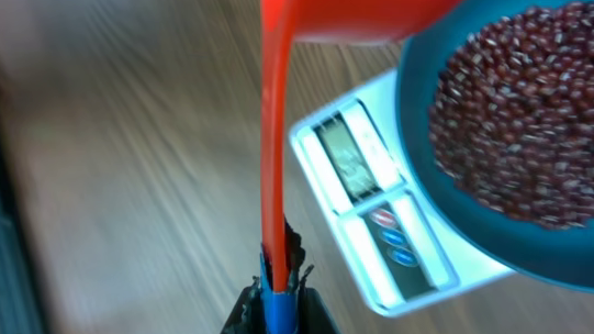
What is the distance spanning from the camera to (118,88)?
0.350m

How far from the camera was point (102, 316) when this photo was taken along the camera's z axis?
0.333m

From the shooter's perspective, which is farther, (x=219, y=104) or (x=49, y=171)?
(x=49, y=171)

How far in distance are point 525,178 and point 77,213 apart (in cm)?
38.1

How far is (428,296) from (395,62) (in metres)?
0.170

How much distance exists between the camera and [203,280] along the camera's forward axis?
12.00 inches

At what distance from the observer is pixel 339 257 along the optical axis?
27.3cm

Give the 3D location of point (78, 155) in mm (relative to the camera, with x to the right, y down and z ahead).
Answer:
(-222, -12, 357)

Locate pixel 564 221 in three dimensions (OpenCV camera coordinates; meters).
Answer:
(0.145, 0.030, 0.193)

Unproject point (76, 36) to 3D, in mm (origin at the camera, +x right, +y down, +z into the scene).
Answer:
(-232, -137, 372)

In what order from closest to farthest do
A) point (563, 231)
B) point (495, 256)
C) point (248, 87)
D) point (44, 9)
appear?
point (495, 256)
point (563, 231)
point (248, 87)
point (44, 9)

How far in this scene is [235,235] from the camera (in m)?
0.299

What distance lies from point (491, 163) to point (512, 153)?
0.45 inches

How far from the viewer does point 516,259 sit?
0.159m

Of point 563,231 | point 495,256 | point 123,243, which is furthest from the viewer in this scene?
point 123,243

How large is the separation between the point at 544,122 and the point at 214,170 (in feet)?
0.779

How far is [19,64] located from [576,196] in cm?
51.9

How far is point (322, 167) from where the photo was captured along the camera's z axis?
10.49 inches

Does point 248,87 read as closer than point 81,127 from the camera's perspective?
Yes

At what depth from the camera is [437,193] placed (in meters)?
0.182

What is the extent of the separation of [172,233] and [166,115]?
0.108 metres

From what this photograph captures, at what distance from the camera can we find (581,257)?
172 mm

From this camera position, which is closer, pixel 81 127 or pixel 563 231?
pixel 563 231
